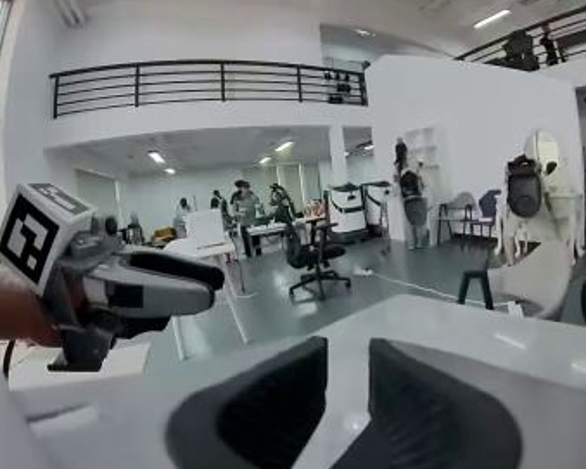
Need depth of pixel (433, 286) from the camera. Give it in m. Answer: Pixel (433, 286) lies at roughly 2.36 m from the camera.
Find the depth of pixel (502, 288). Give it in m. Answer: Along the camera's viewing axis, pixel (502, 288) is 0.95 m out.
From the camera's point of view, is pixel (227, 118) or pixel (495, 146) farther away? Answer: When pixel (495, 146) and pixel (227, 118) are compared by camera distance, the farther is pixel (227, 118).
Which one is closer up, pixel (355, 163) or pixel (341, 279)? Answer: Depth-wise, of pixel (355, 163) and pixel (341, 279), the nearer is pixel (341, 279).
